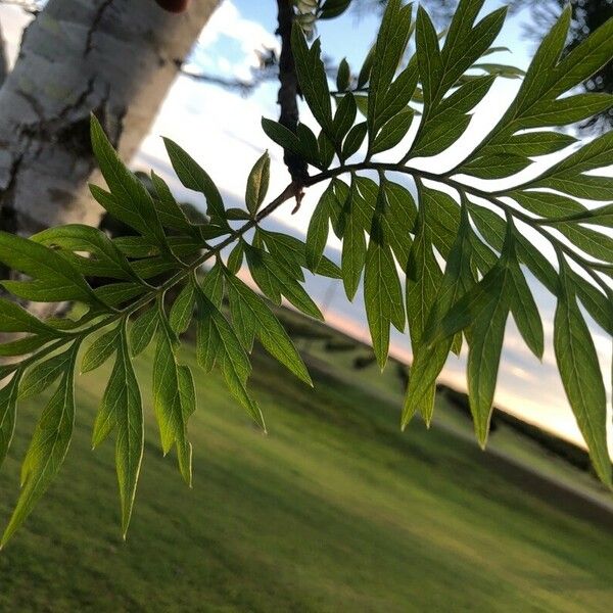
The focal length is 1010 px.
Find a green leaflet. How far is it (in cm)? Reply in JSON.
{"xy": [580, 373], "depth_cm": 30.5}
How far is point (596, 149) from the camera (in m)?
0.322
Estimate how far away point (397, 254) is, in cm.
34.4
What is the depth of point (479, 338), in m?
0.302
